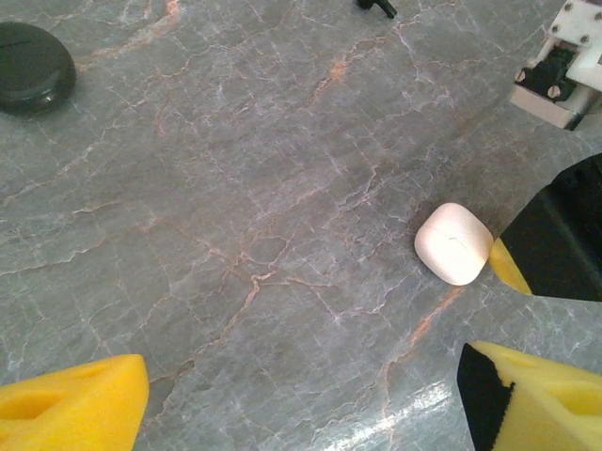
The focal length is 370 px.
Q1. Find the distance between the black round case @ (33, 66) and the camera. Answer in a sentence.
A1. The distance between the lens and the black round case @ (33, 66) is 19cm.

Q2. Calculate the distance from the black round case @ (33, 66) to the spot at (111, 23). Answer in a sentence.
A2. From the black round case @ (33, 66) to the spot at (111, 23) it is 6cm.

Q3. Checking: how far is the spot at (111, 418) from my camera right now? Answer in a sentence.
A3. The z-distance from the camera to the spot at (111, 418) is 8cm.

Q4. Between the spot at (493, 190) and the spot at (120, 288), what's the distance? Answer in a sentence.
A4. As the crow flies, the spot at (493, 190) to the spot at (120, 288) is 25cm.

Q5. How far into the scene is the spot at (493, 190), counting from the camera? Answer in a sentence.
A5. The distance between the lens and the spot at (493, 190) is 26cm.

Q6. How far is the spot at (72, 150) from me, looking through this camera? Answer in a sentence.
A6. The spot at (72, 150) is at a depth of 20cm.

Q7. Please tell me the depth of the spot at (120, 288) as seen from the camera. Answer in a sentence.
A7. The z-distance from the camera to the spot at (120, 288) is 19cm.

